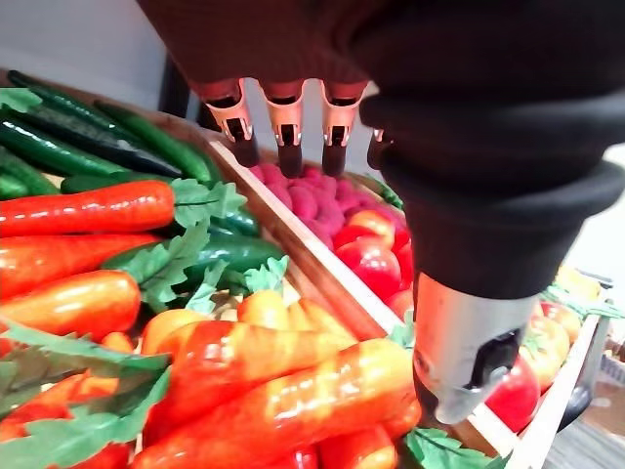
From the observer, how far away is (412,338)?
211mm

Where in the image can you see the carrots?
[274, 382]

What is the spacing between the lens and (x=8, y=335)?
0.103 metres

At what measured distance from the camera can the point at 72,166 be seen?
0.985ft

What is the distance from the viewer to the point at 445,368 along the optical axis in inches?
3.29

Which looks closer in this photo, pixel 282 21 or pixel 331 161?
pixel 282 21

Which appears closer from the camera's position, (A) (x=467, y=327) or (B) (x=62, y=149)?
(A) (x=467, y=327)

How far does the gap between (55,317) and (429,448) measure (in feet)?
0.751

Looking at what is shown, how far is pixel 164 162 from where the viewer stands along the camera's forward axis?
0.350 metres

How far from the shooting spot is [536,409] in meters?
0.228

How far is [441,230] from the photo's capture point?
0.214 ft

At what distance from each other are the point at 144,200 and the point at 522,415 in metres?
0.331

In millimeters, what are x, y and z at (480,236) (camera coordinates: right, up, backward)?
(33, 1, -62)

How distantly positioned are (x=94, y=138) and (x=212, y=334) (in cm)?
30.8

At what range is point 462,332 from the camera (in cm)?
7.6

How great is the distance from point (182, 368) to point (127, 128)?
1.231 feet

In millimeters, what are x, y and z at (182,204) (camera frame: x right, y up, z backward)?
(-123, 35, -263)

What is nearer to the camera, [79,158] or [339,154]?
[339,154]
